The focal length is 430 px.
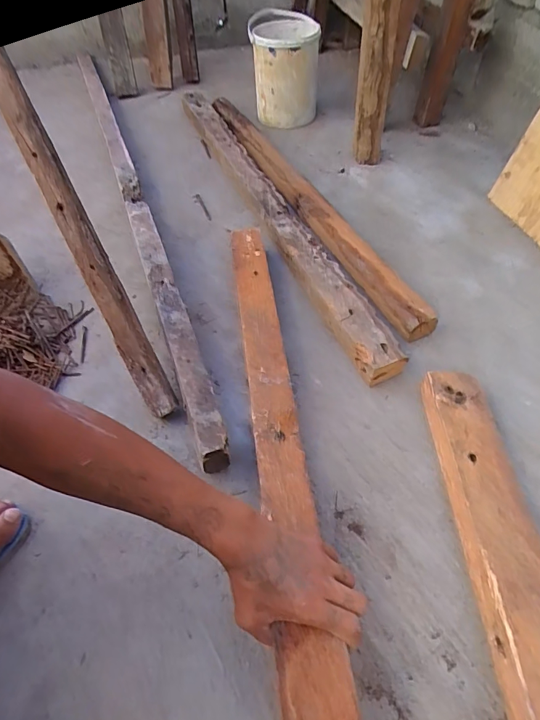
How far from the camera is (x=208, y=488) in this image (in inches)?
15.06

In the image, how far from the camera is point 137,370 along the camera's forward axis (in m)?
0.590

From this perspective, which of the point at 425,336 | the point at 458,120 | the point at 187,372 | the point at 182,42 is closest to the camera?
the point at 187,372

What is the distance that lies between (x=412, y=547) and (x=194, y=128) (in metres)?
1.241

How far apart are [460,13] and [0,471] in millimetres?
1502

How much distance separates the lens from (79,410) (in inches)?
13.45

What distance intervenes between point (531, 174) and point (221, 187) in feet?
2.165

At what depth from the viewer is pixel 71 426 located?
324 millimetres

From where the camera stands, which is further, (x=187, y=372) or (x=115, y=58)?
(x=115, y=58)

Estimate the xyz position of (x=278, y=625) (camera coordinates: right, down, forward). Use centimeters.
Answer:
(0.8, 23.7, 38.0)

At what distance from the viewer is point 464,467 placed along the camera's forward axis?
0.496 metres

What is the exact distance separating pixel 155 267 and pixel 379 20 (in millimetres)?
826

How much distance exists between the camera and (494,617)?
40.3 centimetres

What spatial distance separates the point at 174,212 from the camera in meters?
0.996

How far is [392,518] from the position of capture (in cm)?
51.3

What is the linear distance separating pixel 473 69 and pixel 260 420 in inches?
54.81

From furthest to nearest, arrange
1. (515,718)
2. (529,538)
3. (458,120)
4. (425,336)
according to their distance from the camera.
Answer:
(458,120) → (425,336) → (529,538) → (515,718)

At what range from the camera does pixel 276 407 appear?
1.836ft

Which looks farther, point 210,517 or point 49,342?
point 49,342

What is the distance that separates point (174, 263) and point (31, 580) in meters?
0.576

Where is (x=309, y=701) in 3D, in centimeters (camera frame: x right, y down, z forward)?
(3.2, 27.8, 34.6)

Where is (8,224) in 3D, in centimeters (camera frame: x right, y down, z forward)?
(-62.1, -32.2, 101.2)

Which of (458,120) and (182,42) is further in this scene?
(182,42)
